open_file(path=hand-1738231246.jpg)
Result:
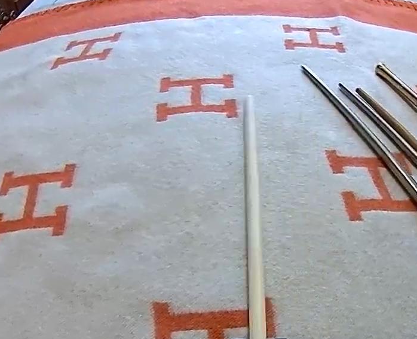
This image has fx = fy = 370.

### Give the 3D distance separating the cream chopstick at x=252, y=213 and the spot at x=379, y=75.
15.1 centimeters.

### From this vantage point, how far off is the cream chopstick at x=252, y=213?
15.7 centimeters.

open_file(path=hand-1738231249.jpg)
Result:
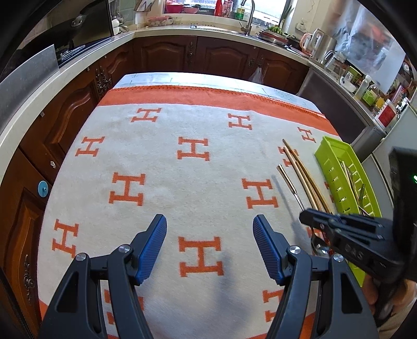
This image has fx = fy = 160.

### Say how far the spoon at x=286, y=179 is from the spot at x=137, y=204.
20.9 centimeters.

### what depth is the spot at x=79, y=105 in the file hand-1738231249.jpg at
32.5 centimeters.

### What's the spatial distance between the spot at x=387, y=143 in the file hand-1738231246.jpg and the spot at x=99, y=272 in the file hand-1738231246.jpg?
16.0 centimeters.

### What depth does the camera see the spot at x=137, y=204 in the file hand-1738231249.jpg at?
17.3 centimeters.

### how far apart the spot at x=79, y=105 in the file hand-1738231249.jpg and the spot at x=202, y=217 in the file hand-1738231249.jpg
47.9 centimeters.

